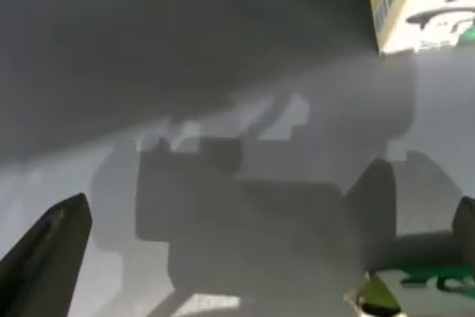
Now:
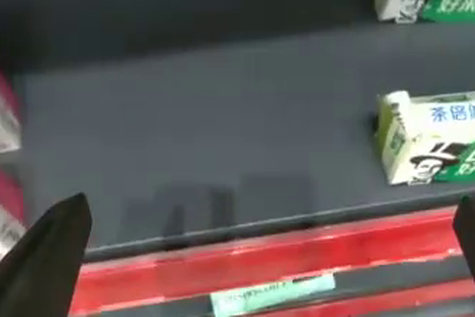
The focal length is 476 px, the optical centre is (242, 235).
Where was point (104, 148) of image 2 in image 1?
out of view
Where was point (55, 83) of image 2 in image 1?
out of view
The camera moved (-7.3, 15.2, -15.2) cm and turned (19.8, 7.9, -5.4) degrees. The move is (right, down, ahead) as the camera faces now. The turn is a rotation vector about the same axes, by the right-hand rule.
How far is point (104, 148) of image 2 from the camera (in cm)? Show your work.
Same point in image 1: out of view, so can't triangulate
Depth: about 30.5 cm
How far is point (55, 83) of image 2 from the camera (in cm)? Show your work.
Same point in image 1: out of view, so can't triangulate
Depth: about 31.9 cm
